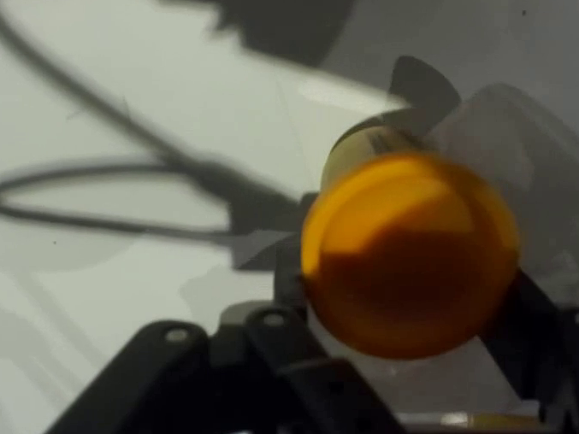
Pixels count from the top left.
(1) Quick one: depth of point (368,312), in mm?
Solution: 150
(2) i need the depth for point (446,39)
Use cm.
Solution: 19.1
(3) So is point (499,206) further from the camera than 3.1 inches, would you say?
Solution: yes
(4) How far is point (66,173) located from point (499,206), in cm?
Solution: 14.4
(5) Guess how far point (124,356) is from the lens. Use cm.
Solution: 11.1
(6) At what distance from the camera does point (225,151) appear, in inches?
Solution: 8.3
